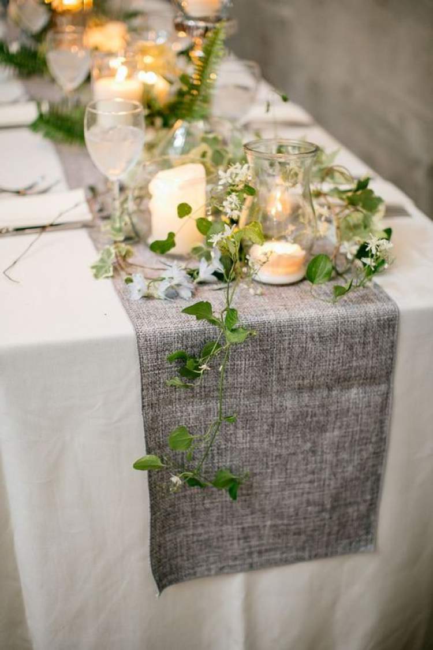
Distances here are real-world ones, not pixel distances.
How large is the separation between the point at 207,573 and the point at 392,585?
1.02 feet

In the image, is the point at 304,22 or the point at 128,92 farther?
the point at 304,22

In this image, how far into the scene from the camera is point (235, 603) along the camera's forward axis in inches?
44.5

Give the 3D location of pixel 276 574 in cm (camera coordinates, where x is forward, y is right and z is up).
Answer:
(113, 9, -38)

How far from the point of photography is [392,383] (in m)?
1.03

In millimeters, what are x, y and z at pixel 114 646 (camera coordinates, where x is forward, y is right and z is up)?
(1088, -148, -464)

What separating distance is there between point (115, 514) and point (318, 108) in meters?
2.29

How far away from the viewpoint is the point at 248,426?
1.00m

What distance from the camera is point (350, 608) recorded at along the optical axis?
120 cm

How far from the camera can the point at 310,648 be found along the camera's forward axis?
121cm

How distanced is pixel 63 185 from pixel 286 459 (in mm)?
691

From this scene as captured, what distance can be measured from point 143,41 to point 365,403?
3.39 feet

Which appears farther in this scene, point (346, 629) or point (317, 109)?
point (317, 109)

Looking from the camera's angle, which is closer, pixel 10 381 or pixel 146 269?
pixel 10 381

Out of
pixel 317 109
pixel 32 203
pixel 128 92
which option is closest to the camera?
pixel 32 203

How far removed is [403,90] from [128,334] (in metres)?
1.55

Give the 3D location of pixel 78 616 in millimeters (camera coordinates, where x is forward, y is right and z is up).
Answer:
(1041, -190, -402)

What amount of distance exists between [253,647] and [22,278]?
67cm

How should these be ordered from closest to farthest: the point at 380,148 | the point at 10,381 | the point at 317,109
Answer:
the point at 10,381, the point at 380,148, the point at 317,109

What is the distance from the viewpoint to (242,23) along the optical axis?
154 inches

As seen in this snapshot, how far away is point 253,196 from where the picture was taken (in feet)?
3.28

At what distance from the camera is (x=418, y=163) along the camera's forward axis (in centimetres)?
210

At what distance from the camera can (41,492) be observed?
953 mm
